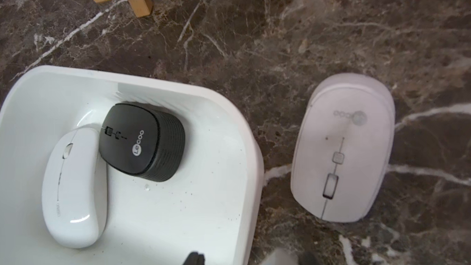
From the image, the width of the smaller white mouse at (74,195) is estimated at 6.0 centimetres.
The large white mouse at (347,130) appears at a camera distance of 15.0 centimetres.
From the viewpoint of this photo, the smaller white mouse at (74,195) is 21.8 centimetres away.
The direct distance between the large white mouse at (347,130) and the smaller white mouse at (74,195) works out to 24.2 centimetres.
